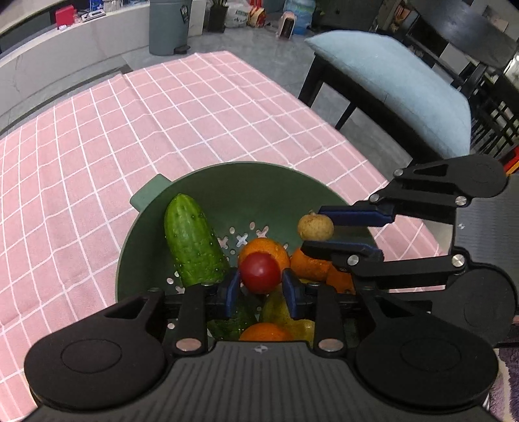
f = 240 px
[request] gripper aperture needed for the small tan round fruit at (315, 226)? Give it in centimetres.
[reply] 2.7 centimetres wide.
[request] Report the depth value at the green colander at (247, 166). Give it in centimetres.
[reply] Somewhere near 19.4 centimetres.
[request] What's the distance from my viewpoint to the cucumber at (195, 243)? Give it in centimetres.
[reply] 15.9 centimetres, roughly.
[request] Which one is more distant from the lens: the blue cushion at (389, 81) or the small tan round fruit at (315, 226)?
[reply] It would be the blue cushion.
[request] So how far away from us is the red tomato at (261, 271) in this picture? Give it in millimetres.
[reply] The depth is 148 millimetres.
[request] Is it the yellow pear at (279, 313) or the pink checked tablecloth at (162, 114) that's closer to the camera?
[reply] That's the yellow pear.
